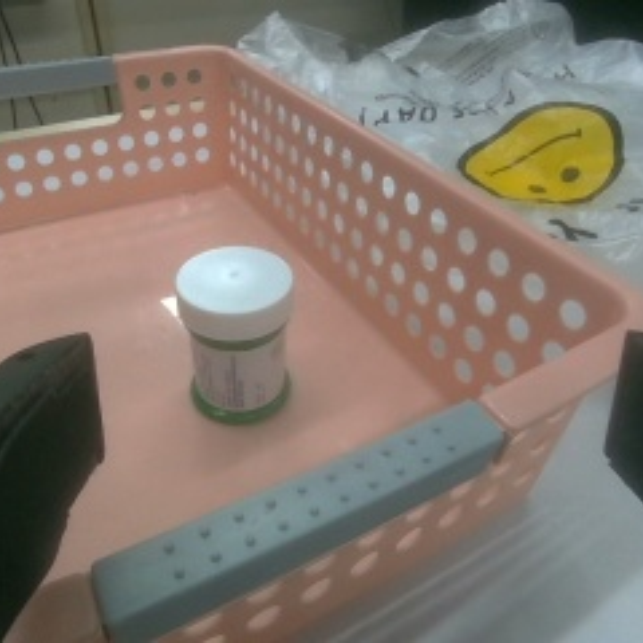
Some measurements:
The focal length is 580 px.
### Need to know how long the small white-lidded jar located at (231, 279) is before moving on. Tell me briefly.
Around 0.065 meters, longest side.

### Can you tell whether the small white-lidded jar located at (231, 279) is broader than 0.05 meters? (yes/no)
No

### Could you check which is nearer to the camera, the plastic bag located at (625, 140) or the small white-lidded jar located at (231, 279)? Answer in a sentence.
Pretty sure it's the small white-lidded jar.

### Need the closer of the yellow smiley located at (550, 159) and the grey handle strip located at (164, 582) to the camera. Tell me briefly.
The grey handle strip, by the look of it.

